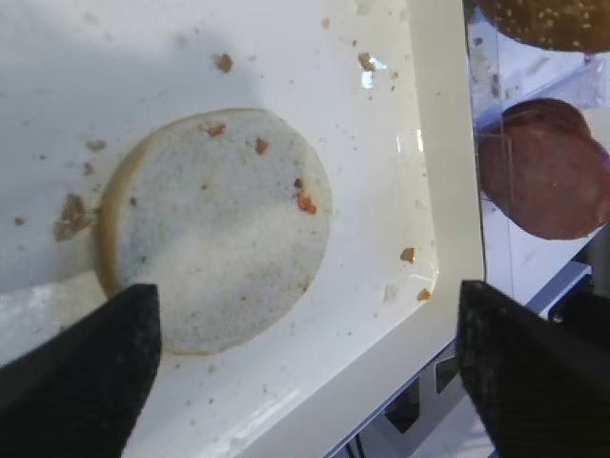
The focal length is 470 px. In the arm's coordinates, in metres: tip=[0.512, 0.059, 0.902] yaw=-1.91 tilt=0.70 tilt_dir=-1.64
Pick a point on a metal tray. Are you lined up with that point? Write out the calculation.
Metal tray: at (381, 191)
Going straight down, the gripper lands at: (192, 255)
Gap right in the image ≈ 0.100 m
Gap up in the image ≈ 0.013 m
Image right, in the arm's axes = (cos(yaw), sin(yaw)) = (cos(-1.91), sin(-1.91)) = (-0.333, -0.943)
Image up, in the arm's axes = (-sin(yaw), cos(yaw)) = (0.943, -0.333)
Move = gap right × image right + gap up × image up = 0.100 × (-0.333, -0.943) + 0.013 × (0.943, -0.333) = (-0.021, -0.099) m
New position = tip + move = (0.512, 0.059) + (-0.021, -0.099) = (0.491, -0.040) m
Length of the move = √((-0.021)² + (-0.099)²) = 0.101 m
Lined up (within 0.02 m)? 0.101 ≥ 0.02, so no
